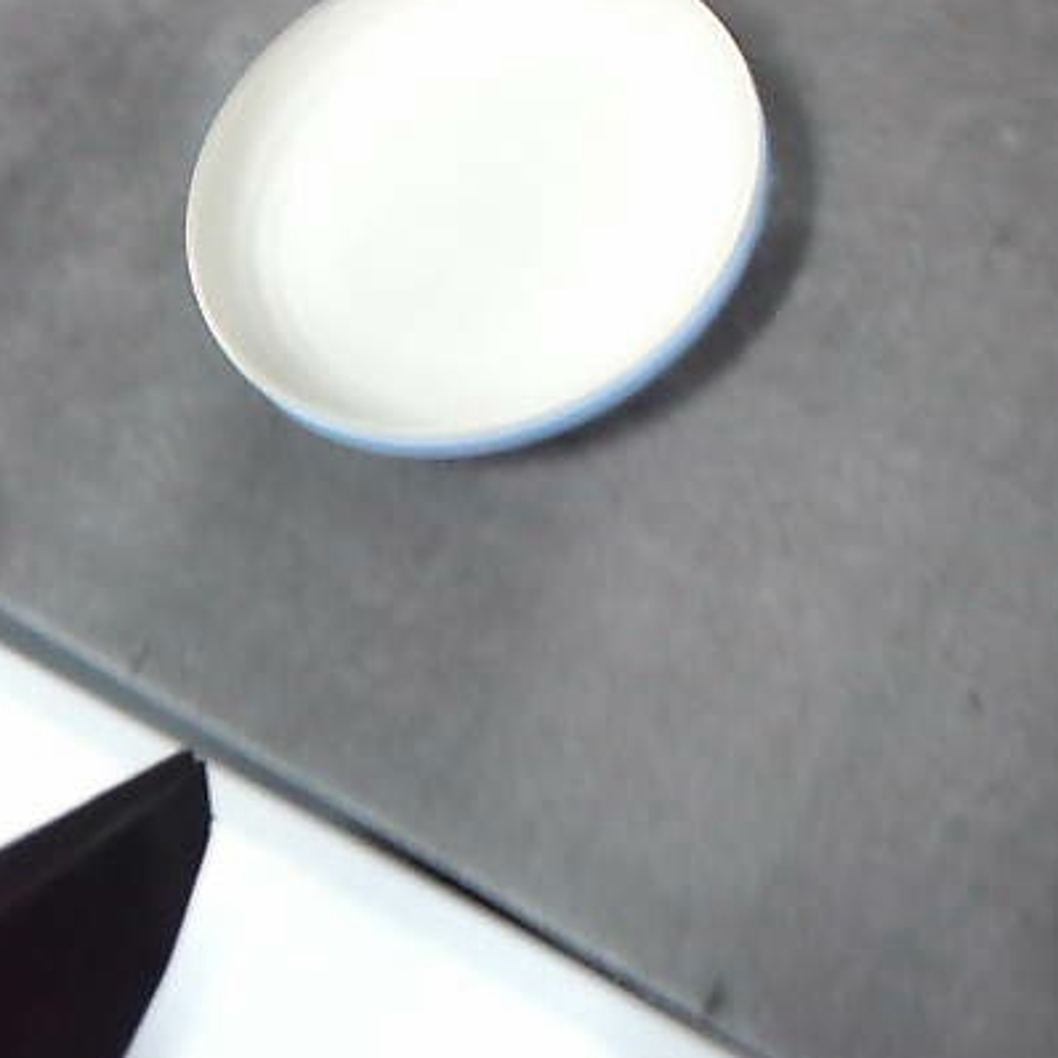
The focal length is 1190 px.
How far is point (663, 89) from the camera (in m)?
0.424
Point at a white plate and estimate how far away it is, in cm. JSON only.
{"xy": [477, 195], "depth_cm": 43.5}
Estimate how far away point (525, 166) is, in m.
0.436
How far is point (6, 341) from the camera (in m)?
0.473
